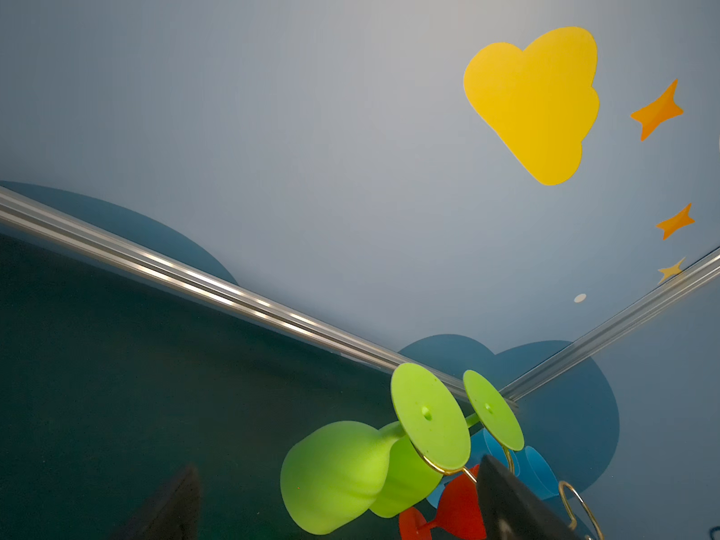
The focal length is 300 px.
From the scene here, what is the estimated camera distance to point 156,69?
33.7 centimetres

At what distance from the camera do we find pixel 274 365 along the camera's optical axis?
536mm

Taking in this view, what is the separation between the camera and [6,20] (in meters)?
0.292

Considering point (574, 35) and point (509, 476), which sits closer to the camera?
point (509, 476)

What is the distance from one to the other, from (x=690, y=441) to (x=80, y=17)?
1131 mm

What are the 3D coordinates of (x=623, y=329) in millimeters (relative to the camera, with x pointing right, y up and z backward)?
(627, -136, -771)

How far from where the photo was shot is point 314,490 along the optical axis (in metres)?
0.223

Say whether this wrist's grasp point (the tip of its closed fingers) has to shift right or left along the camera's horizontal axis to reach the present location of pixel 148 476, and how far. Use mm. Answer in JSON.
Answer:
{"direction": "left", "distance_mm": 237}

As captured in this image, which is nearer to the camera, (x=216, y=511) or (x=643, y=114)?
(x=216, y=511)

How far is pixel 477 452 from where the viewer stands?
526 mm

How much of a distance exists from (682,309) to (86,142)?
3.681 feet

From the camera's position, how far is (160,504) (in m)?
0.068

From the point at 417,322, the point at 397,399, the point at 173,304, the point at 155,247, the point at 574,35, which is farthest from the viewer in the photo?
the point at 417,322

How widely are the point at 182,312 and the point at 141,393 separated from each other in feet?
0.488

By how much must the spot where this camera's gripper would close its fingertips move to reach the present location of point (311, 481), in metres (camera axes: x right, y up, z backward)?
(-0.031, -0.097, -0.137)

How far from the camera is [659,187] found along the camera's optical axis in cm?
57.2

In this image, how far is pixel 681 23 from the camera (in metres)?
0.427

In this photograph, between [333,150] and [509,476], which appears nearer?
[509,476]

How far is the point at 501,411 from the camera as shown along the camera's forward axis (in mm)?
292

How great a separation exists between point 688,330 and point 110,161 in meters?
1.099

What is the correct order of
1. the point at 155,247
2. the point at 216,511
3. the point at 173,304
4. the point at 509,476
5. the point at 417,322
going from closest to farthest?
the point at 509,476 → the point at 216,511 → the point at 155,247 → the point at 173,304 → the point at 417,322

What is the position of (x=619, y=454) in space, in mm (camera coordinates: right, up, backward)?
(581, -388, -696)

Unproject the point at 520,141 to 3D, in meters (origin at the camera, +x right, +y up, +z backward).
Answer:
(0.227, 0.169, -0.475)

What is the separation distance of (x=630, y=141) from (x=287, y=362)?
644 mm

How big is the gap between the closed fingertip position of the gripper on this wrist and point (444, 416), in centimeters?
16.1

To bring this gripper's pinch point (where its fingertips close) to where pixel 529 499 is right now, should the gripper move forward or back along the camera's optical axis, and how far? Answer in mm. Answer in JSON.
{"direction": "back", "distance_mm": 18}

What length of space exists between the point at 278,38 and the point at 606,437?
97.2cm
